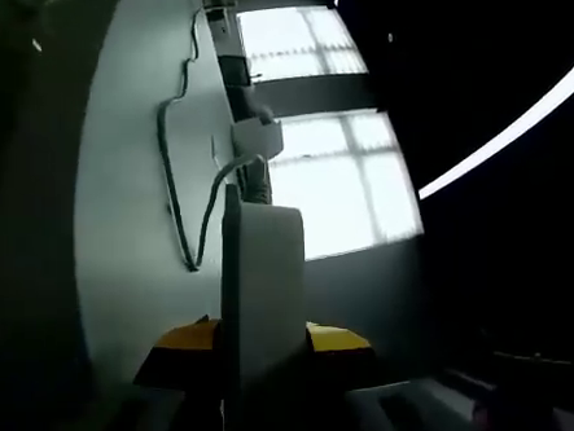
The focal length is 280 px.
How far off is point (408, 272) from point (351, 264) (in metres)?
0.680

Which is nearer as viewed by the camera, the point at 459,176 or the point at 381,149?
the point at 459,176

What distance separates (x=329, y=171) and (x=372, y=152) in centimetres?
60.0

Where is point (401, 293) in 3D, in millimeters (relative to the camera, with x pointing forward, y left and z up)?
(2669, -1236, -842)

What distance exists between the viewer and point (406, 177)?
2.976 metres

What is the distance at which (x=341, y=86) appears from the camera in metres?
3.166

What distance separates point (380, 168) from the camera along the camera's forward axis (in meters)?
2.984

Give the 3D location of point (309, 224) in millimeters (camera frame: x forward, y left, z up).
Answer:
(2806, -228, -94)

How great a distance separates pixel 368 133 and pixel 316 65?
122.4 cm

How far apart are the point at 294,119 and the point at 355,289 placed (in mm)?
2005

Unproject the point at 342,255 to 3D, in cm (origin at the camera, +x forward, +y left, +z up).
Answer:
(273.2, -57.3, -41.2)

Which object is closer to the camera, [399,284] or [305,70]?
[399,284]

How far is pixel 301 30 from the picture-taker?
3.457 m

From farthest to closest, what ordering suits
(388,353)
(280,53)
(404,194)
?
(280,53)
(404,194)
(388,353)

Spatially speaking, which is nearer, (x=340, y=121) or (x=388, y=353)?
(x=388, y=353)

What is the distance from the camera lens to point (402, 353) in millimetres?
2499

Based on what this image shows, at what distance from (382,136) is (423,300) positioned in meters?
1.974

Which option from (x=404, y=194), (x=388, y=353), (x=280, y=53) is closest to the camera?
(x=388, y=353)

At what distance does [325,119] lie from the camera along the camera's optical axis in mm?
3087

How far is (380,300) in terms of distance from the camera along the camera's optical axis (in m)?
2.640

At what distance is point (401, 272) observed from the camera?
2.721 meters

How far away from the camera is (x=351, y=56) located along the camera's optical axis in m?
3.382

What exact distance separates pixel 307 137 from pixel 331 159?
37.0 centimetres
